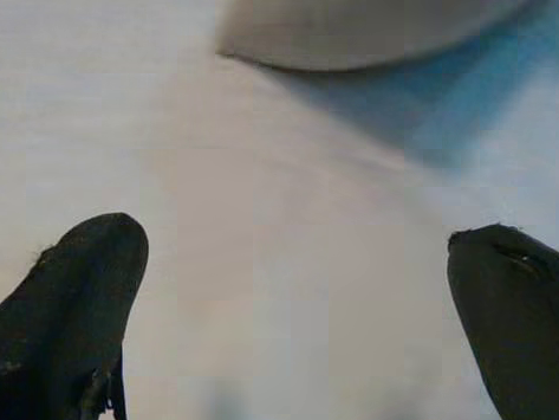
Give the depth of the point at (80, 381) relative to the camera. Use centimetres.
=> It's 6.9 cm away.
Which is the more distant of the point at (46, 12) and the point at (290, 396)?
=> The farther one is the point at (46, 12).
Camera-to-point at (488, 130) range? Use centimetres.
=> That's 32.6 cm.
